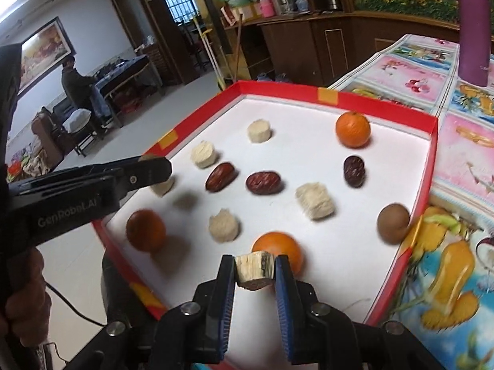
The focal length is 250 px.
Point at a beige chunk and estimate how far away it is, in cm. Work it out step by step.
Position in the image: (312, 196)
Endpoints: (306, 183), (323, 217)
Apparent size = √((323 - 306)² + (217 - 183)²) = 38 px
Real size ≈ 2.6 cm
Distance = focal length × real size / apparent size = 250 × 2.6 / 38 = 17.1 cm
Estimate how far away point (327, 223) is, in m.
0.17
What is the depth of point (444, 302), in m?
0.11
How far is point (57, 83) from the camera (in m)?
3.10
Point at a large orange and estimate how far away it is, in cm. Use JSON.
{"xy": [146, 231], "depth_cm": 17.9}
